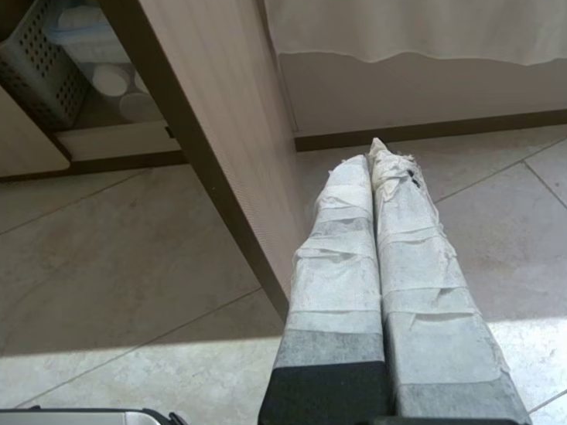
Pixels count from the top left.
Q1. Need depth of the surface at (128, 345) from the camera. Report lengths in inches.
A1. 31.9

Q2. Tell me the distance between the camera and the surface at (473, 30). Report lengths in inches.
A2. 26.2

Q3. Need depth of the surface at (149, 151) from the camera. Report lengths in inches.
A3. 37.6

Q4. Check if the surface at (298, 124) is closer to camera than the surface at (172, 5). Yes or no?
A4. no

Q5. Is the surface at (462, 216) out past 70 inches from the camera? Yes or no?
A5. no

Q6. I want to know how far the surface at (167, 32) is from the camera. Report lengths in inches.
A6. 8.8

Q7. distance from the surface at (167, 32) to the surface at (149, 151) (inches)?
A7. 30.0

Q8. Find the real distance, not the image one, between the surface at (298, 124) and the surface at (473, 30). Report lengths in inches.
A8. 12.9

